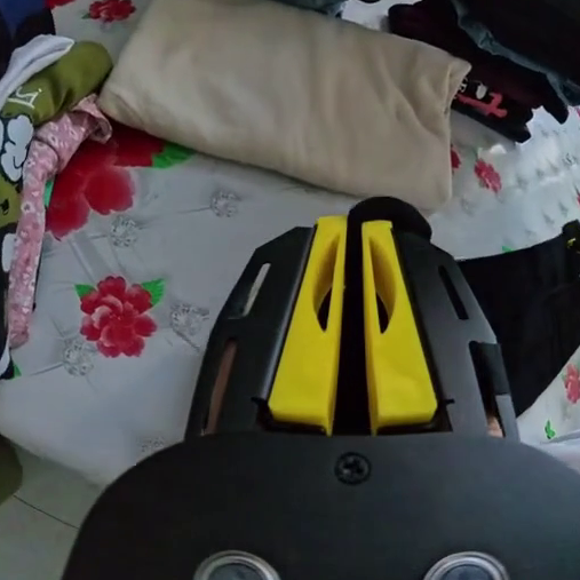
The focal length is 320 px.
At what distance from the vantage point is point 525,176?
20.83 inches

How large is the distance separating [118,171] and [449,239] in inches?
17.02

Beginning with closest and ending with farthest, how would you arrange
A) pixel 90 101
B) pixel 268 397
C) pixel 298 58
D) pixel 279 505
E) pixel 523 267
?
pixel 279 505 < pixel 268 397 < pixel 90 101 < pixel 298 58 < pixel 523 267

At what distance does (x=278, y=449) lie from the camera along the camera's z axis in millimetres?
58

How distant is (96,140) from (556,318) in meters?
0.741

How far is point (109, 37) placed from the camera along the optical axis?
0.319 m

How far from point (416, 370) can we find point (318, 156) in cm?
32.5

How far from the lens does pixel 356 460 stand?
5.6 cm

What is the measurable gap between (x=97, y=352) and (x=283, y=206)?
0.793 feet

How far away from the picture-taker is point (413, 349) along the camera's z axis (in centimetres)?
7.3

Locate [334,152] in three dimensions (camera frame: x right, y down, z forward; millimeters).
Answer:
(49, -161, 353)

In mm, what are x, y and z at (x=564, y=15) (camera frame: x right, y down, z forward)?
(367, -366, 218)

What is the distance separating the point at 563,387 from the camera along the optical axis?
431mm

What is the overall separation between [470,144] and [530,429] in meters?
0.512

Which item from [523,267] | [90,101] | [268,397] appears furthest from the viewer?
[523,267]

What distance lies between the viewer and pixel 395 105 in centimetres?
39.3

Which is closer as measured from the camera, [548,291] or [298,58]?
[298,58]

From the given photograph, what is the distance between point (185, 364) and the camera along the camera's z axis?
297 millimetres

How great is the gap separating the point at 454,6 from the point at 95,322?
24.26 inches

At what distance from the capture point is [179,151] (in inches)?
12.84

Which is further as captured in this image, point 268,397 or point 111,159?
point 111,159

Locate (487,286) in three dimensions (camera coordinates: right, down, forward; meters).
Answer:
(0.293, 0.005, 0.424)

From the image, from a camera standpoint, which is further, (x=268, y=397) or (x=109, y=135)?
(x=109, y=135)
